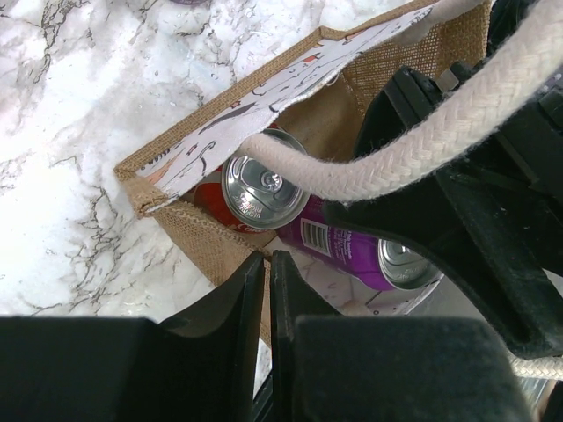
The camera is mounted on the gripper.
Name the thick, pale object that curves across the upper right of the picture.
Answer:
It is a rope handle.
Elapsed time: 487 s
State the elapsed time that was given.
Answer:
487 s
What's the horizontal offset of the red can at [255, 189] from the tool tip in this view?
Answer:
left: 0.3 in
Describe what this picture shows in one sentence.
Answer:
A black gripper is positioned around an open fabric container with rope handles that holds drink cans, on a white marble-patterned surface.
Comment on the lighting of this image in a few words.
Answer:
Bright enough, with dark shadowed gripper parts.
